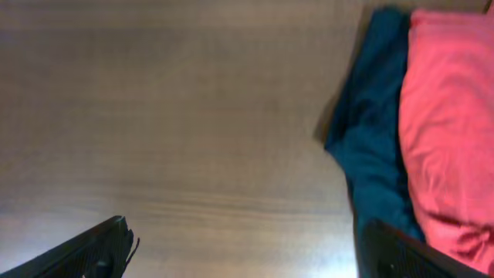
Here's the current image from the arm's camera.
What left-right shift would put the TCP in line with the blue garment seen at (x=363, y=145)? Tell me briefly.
About 150 millimetres right.
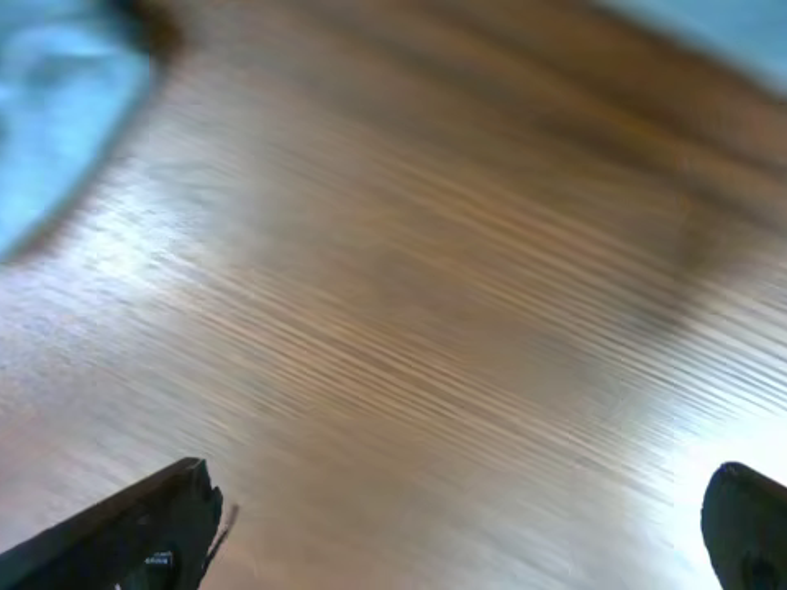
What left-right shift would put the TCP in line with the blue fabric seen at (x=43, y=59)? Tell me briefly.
About 99 millimetres left.
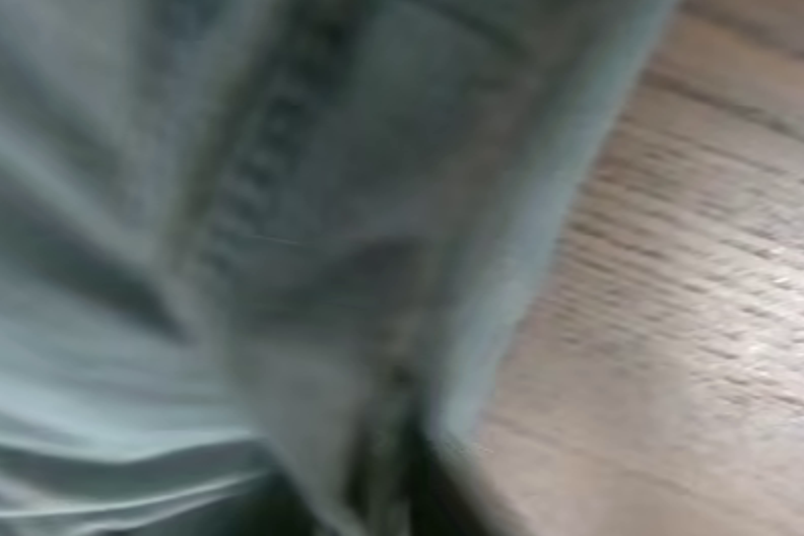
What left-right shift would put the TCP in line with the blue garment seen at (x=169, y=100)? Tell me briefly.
About 27 millimetres left.
